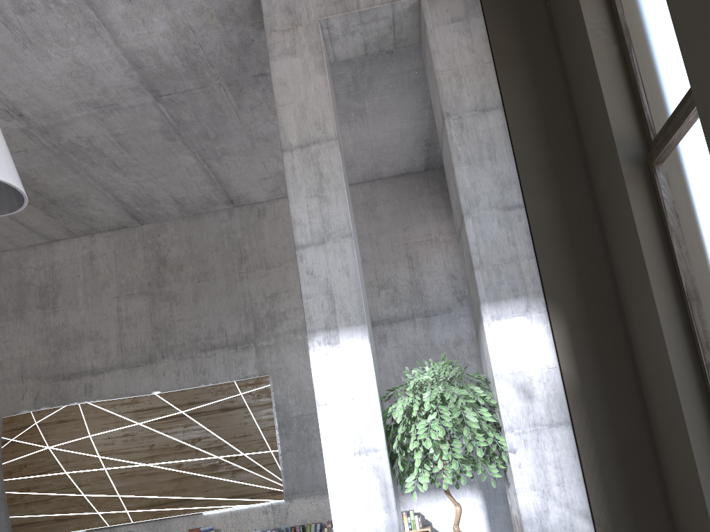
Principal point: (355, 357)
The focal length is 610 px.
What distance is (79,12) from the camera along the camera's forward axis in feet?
14.8

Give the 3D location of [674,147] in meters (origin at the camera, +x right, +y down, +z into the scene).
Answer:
(1.68, -1.11, 3.20)

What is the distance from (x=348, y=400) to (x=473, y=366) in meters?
3.65

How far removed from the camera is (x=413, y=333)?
7398 mm

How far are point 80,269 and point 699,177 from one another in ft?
24.1

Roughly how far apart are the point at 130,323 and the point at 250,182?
94.0 inches

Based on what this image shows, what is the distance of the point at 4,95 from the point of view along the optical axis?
525 cm

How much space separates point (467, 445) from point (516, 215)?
5.06 feet

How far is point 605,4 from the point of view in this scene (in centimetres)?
363

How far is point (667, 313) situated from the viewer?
3280mm

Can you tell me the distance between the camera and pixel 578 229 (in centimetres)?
392

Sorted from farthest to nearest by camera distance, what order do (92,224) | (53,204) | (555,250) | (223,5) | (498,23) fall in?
(92,224) → (53,204) → (223,5) → (498,23) → (555,250)

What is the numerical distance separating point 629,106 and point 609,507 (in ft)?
7.69

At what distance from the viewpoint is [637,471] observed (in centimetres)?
363

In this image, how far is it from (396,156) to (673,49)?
4.45 m

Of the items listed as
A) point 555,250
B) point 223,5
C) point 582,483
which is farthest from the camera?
point 223,5

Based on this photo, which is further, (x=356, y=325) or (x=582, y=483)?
(x=356, y=325)

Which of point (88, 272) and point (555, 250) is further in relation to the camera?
point (88, 272)

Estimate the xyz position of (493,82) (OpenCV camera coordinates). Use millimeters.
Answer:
(948, -1885, 4168)

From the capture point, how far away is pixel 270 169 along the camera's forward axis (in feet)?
23.4

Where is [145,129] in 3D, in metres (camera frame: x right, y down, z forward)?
(-2.07, -2.26, 6.02)

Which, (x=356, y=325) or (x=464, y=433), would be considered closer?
(x=464, y=433)

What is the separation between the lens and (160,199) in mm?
7462
